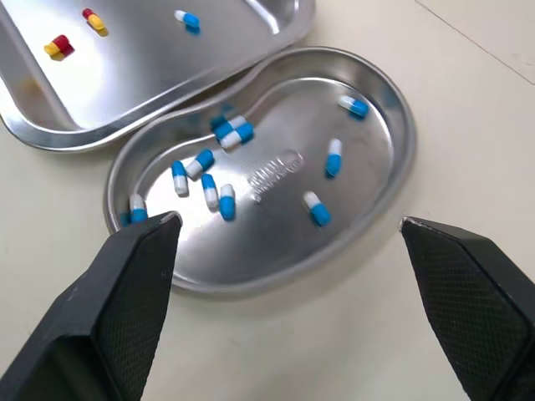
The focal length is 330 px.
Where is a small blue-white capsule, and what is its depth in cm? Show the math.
Location: (203, 162)
Endpoints: (188, 176), (211, 153)
Size in pixels = sqrt((211 - 188)**2 + (176 - 153)**2) = 33 px
Real size ~ 1.9 cm
Depth = focal length * real size / size in pixels = 330 * 1.9 / 33 = 19.0 cm
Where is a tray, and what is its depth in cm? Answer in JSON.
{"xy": [288, 95], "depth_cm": 21.2}
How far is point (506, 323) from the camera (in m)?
0.060
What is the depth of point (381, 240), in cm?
17.7
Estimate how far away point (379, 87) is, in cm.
20.1
